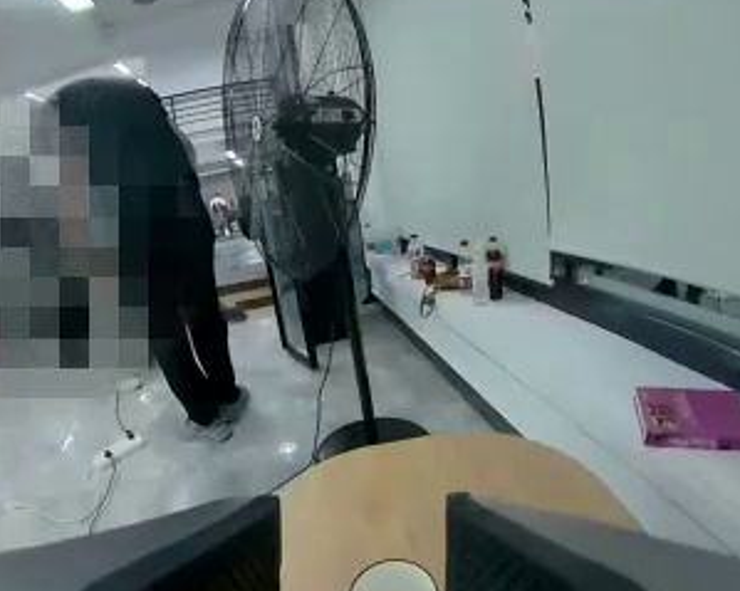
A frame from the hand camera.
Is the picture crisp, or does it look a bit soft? It looks rather soft and low in detail, and a block of the left side is pixelated.
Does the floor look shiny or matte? The pale floor looks shiny, with bright reflections of light on it.
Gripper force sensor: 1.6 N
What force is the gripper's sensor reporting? The gripper force sensor reads 1.6 N.
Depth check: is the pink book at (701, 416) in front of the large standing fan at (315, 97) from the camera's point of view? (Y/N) Y
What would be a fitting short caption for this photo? Gripper's view of a bright indoor room
